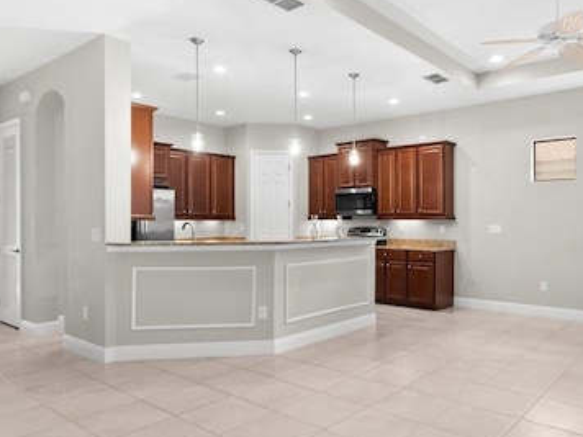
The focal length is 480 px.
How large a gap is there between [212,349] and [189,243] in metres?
1.03

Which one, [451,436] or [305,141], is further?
[305,141]

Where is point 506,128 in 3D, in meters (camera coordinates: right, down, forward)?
(3.05, -1.27, 6.43)

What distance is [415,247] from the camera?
23.0 feet

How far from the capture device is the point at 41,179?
600 cm

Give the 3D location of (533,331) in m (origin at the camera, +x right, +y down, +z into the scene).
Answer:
(2.81, 1.32, 5.23)

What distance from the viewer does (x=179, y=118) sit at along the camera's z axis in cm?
855

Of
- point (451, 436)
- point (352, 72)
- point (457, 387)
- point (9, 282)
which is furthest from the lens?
point (9, 282)

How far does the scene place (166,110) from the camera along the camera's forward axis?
8031 mm

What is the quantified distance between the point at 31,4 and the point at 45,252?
2868mm

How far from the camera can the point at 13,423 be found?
11.0 ft

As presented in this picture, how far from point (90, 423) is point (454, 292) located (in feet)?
17.3

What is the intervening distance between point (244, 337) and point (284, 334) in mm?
375

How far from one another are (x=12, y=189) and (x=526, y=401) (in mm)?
6181

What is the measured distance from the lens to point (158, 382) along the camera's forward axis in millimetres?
4020

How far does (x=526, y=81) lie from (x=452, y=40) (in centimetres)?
134

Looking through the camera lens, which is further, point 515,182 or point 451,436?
point 515,182

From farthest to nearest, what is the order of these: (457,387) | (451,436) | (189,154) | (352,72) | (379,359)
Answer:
1. (189,154)
2. (352,72)
3. (379,359)
4. (457,387)
5. (451,436)

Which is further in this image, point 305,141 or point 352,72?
point 305,141

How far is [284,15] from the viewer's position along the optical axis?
13.3 feet

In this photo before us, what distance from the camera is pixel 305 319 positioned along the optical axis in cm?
500

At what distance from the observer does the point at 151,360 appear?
4651 millimetres

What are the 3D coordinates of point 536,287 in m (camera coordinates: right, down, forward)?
(3.32, 0.94, 6.09)
